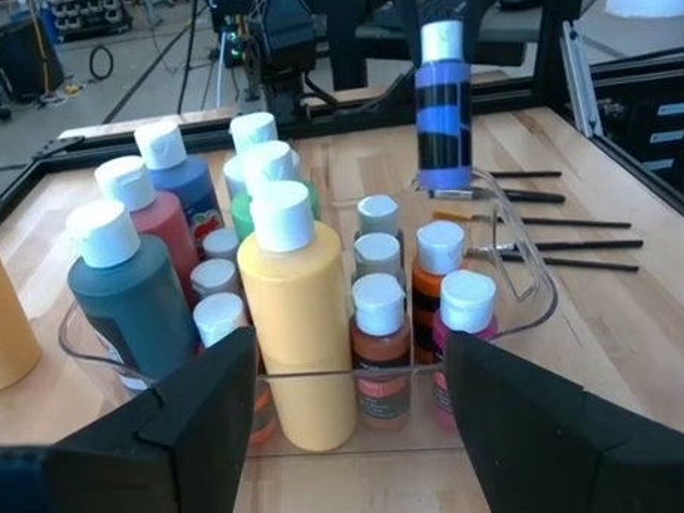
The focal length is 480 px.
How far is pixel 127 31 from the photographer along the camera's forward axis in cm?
482.7

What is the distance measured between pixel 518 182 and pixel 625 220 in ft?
0.367

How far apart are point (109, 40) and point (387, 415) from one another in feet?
18.339

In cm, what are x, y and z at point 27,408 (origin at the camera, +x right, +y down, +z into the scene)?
(-23.2, 11.2, 33.4)

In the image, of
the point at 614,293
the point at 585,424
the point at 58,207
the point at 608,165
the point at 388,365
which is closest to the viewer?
the point at 585,424

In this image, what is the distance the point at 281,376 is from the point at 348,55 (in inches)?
30.82

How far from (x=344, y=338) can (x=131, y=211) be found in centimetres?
13.4

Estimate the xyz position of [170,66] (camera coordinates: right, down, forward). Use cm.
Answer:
(-146.8, -162.1, 401.7)

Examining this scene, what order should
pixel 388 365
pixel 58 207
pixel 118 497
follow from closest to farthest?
pixel 118 497, pixel 388 365, pixel 58 207

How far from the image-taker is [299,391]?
0.247m

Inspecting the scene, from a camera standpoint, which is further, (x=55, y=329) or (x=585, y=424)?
(x=55, y=329)

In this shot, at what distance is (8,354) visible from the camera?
0.339 m

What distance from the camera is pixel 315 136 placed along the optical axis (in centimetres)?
68.4

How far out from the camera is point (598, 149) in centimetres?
57.2

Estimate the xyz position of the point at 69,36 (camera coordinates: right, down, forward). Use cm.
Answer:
(-262.2, -211.4, 444.0)

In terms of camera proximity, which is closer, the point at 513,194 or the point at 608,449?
the point at 608,449

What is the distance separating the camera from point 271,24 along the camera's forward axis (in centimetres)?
57.8

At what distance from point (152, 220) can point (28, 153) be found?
10.954 feet

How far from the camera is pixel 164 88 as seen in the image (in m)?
3.660

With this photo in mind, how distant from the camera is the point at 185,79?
3.487m

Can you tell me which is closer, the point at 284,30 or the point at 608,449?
the point at 608,449

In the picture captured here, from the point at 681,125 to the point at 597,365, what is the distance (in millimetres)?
567

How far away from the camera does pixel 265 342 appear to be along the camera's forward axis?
0.237 meters
